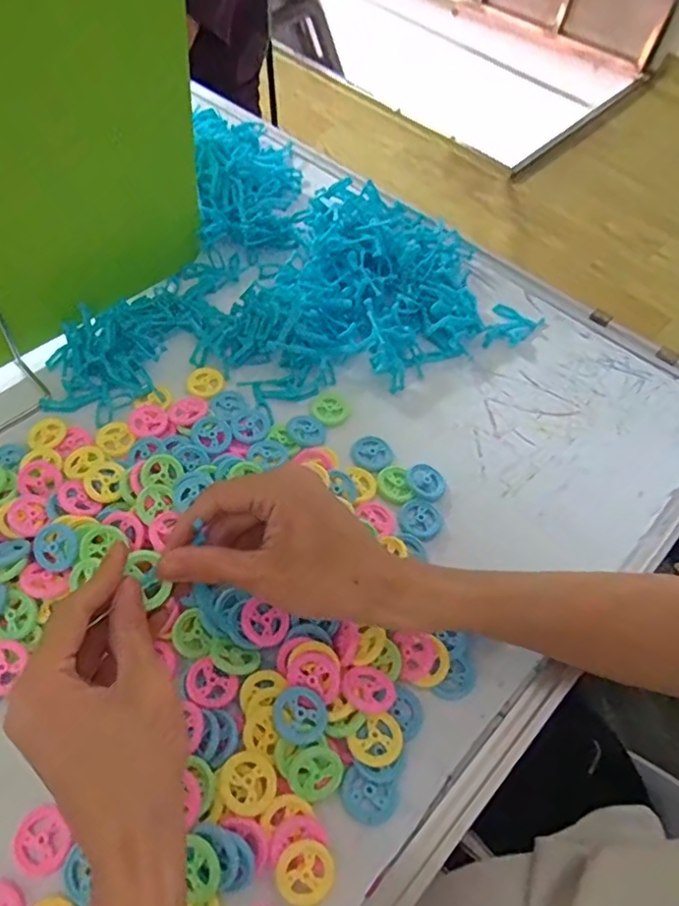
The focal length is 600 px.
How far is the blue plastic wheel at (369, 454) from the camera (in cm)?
44.1
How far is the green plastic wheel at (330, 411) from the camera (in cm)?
45.8
